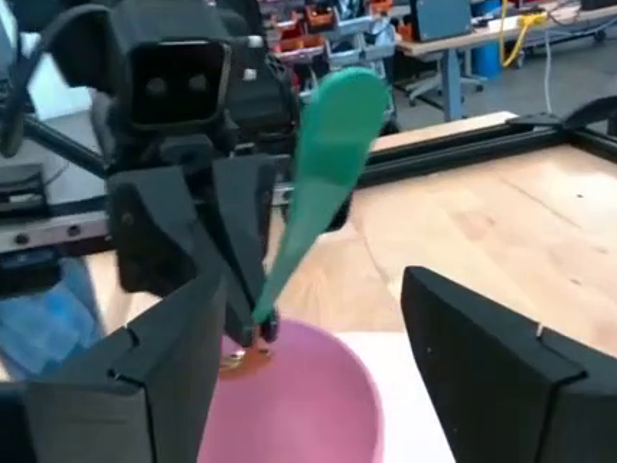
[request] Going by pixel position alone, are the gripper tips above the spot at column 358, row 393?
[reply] yes
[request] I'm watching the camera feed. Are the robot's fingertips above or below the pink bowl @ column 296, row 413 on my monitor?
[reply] above
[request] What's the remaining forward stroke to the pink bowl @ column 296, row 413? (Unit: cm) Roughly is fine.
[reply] 11 cm
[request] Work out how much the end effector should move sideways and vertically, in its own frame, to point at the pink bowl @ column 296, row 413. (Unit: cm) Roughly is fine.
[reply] right: 1 cm and down: 14 cm
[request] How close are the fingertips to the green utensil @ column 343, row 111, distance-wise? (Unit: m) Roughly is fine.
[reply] 0.04 m
